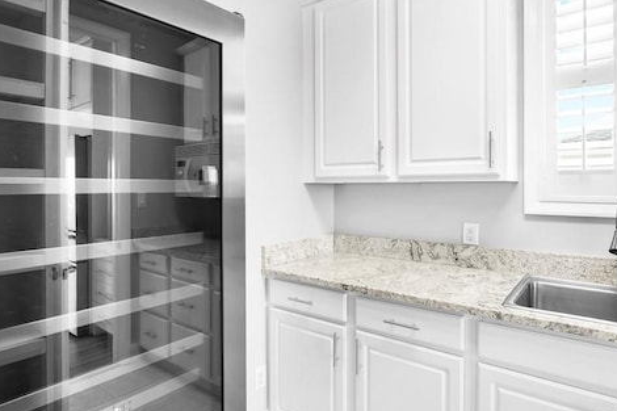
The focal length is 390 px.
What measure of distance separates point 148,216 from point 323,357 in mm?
1239

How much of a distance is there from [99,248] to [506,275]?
5.71ft

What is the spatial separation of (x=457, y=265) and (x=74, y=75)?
1.87 m

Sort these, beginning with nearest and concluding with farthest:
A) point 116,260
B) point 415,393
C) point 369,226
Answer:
1. point 116,260
2. point 415,393
3. point 369,226

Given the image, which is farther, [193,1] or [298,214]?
[298,214]

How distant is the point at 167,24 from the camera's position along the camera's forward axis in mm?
890

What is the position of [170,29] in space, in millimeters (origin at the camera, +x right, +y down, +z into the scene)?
(-306, -392, 905)

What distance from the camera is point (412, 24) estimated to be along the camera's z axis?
6.17 feet

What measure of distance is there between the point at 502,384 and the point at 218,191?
1188 millimetres

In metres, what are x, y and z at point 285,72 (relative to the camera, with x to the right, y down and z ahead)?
(-0.12, -0.75, 2.24)

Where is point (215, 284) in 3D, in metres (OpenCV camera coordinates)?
(-0.23, 0.20, 1.03)

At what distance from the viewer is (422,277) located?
71.1 inches

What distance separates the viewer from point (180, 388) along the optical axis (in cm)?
98

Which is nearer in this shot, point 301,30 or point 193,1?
point 193,1

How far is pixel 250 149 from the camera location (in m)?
2.03

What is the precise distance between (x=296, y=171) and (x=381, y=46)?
2.70 ft

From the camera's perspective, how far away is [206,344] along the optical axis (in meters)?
1.02

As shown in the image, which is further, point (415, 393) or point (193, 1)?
point (415, 393)

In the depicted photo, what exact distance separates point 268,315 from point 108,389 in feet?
4.16

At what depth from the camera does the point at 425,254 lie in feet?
7.12

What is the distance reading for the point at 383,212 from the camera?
237 cm

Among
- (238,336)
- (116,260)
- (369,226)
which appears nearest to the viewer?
(116,260)

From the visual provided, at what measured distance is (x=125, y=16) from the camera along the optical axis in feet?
2.71
